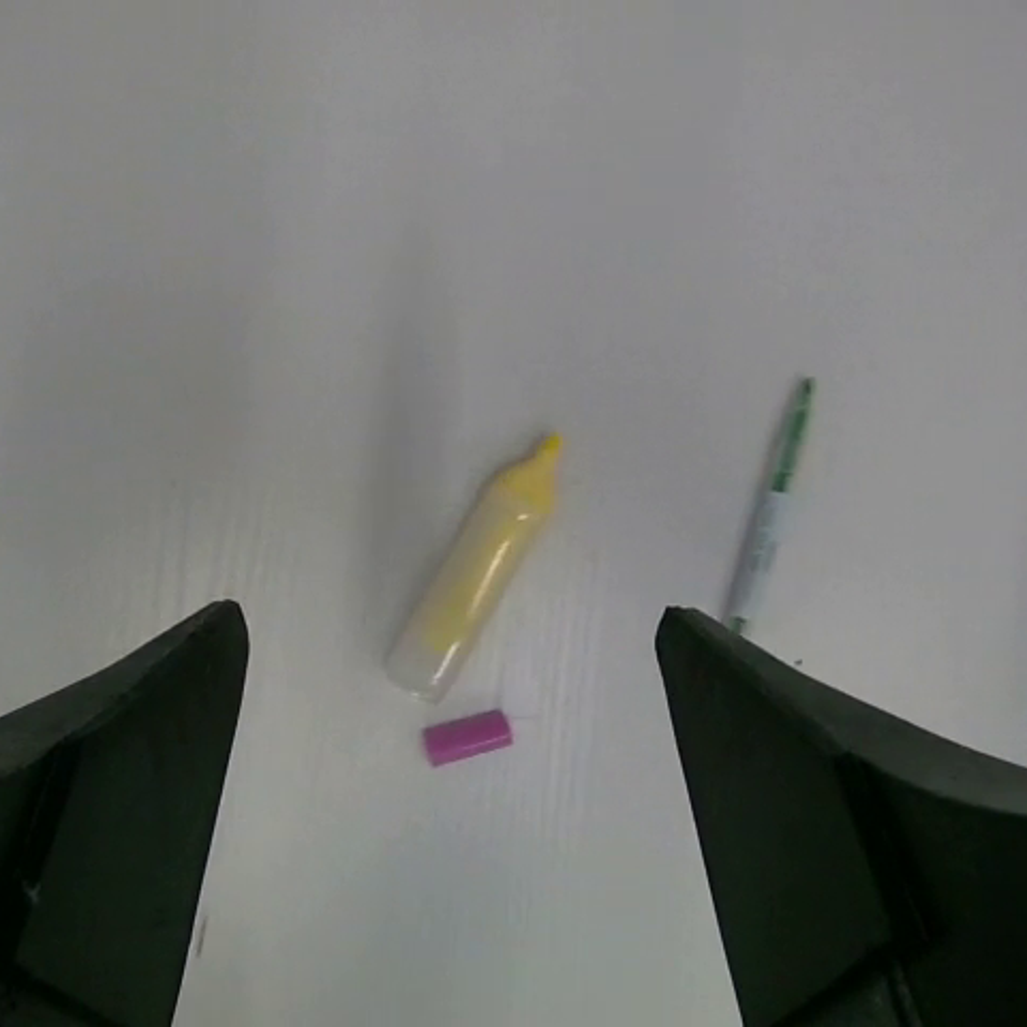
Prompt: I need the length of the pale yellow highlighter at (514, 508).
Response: Around 10 centimetres.

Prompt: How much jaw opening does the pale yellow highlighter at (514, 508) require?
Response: Around 2 centimetres.

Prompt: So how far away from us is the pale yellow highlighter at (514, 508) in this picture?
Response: Around 29 centimetres.

